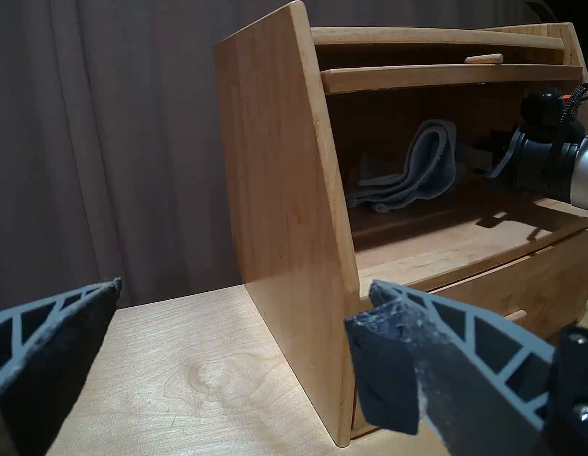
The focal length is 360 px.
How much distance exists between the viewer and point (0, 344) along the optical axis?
0.066 meters

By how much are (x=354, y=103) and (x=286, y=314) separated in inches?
16.13

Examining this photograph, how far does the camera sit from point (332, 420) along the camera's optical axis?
1.126 ft

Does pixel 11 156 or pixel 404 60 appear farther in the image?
pixel 11 156

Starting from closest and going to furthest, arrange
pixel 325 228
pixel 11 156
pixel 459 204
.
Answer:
pixel 325 228
pixel 459 204
pixel 11 156

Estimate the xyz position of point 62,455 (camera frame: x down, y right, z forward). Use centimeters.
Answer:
(24.1, -23.1, 32.0)

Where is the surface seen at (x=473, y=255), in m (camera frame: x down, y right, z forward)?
(0.027, 0.169, 0.341)

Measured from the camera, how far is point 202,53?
948 mm

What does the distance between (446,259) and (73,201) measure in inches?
38.30

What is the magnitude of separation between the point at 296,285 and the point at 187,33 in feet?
2.854

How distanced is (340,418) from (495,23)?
1.516 metres

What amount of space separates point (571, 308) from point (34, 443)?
22.68 inches

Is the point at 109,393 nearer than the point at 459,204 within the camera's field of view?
Yes

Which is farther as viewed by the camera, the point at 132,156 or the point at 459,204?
the point at 132,156

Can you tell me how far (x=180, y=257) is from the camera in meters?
1.118

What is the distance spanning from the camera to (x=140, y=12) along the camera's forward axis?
848 mm

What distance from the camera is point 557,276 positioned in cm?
40.0

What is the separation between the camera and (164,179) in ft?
3.344

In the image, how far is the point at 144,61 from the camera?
0.893 meters

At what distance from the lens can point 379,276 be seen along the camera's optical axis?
0.319 metres

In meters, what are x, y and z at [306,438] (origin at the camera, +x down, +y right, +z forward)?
(0.210, 0.015, 0.356)

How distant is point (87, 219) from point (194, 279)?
392 mm

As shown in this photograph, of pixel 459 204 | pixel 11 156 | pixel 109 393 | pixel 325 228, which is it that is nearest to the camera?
pixel 325 228
